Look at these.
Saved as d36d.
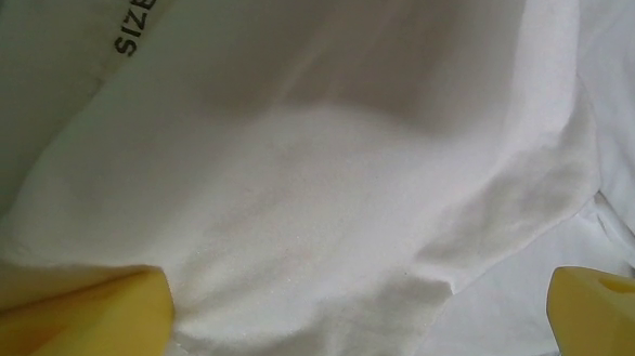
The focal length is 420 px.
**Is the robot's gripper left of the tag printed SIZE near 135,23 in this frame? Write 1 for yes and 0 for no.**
0

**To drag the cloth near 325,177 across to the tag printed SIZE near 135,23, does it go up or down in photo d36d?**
up

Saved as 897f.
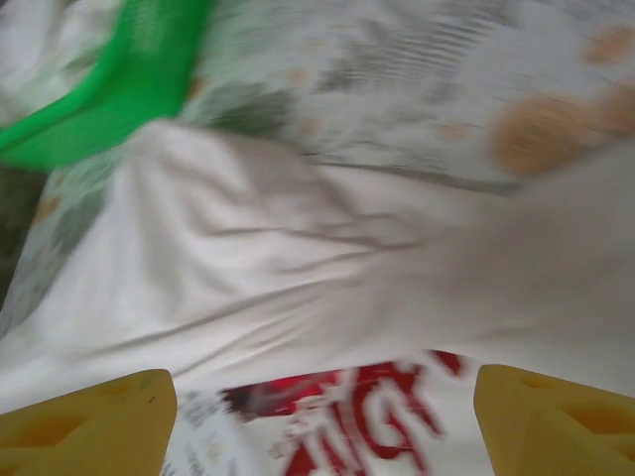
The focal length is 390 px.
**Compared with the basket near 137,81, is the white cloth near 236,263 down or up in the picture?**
down

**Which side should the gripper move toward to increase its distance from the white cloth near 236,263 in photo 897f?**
right

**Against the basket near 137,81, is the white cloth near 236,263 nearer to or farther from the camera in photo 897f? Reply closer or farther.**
closer

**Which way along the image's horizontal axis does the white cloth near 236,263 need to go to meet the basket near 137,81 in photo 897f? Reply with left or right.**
left

